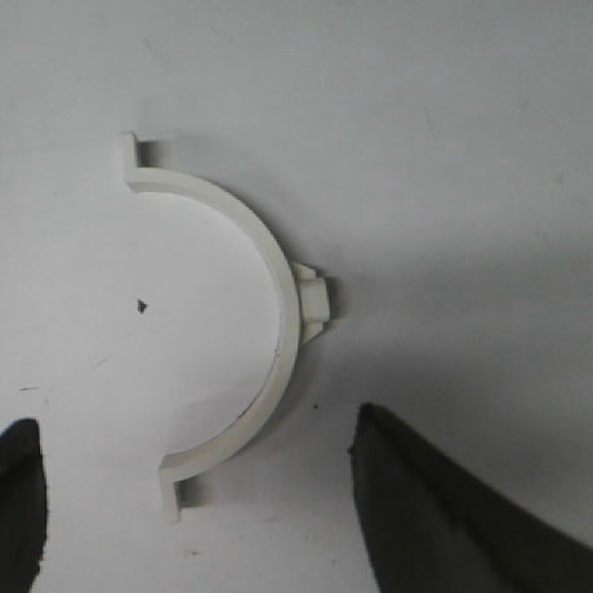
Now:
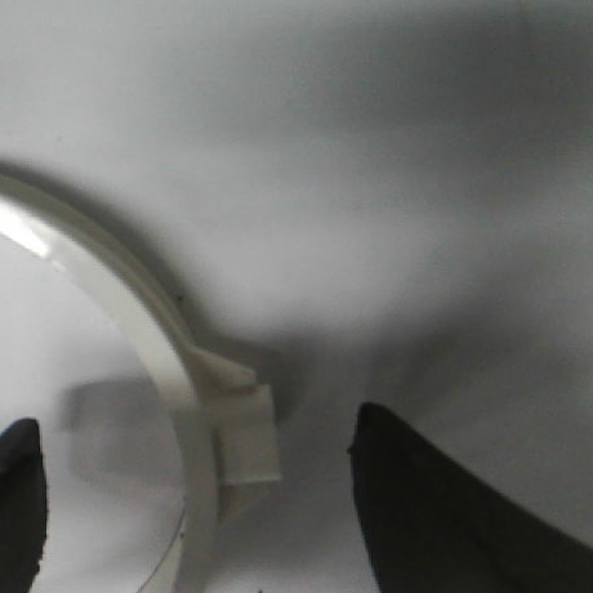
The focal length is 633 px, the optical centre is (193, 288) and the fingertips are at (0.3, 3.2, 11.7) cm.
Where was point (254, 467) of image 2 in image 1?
[317, 313]
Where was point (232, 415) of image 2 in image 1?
[306, 290]
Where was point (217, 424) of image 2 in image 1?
[300, 292]
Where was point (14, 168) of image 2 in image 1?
[206, 177]
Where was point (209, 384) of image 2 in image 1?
[295, 276]
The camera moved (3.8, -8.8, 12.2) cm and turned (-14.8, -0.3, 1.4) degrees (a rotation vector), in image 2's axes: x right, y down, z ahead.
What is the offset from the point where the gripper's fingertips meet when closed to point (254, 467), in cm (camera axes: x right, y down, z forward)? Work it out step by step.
In image 1: (317, 313)
Lens distortion: small
Corrected for the turn = (317, 313) rotated by (14.8, 0.3, -1.4) degrees = (322, 144)
Parallax in y = 144 - 467 = -323 px
Pixels from centre = 144 - 288 = -144 px
Depth = (focal length × move down - pixels from centre × move ahead) / parallax = (633 × (-8.8) - (-144) × 12.2) / (-323) = (-5570.4 - (-1756.8)) / (-323) = -3813.6 / (-323) = 11.8 cm
Right of the camera = (x - centre x) × depth / focal length = (254 - 193) × 11.8 / 633 = 1.1 cm
Down from the camera = (y - centre y) × depth / focal length = (467 - 288) × 11.8 / 633 = 3.3 cm
From the fingertips = (right, down, depth) - fingertips = (1.1, 3.3, 11.8) - (0.3, 3.2, 11.7) = (0.8, 0.1, 0.1) cm
Would the fingertips close on that exact spot? yes
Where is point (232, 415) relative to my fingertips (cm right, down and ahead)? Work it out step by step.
In image 1: (306, 290)
Lens distortion: small
Corrected for the turn = (306, 290) rotated by (14.8, 0.3, -1.4) degrees = (311, 120)
Parallax in y = 120 - 415 = -295 px
Pixels from centre = 120 - 288 = -168 px
Depth = (focal length × move down - pixels from centre × move ahead) / parallax = (633 × (-8.8) - (-168) × 12.2) / (-295) = (-5570.4 - (-2049.6)) / (-295) = -3520.8 / (-295) = 11.9 cm
Right of the camera = (x - centre x) × depth / focal length = (232 - 193) × 11.9 / 633 = 0.7 cm
Down from the camera = (y - centre y) × depth / focal length = (415 - 288) × 11.9 / 633 = 2.4 cm
From the fingertips = (right, down, depth) - fingertips = (0.7, 2.4, 11.9) - (0.3, 3.2, 11.7) = (0.4, -0.8, 0.2) cm
Would the fingertips close on that exact spot? maybe
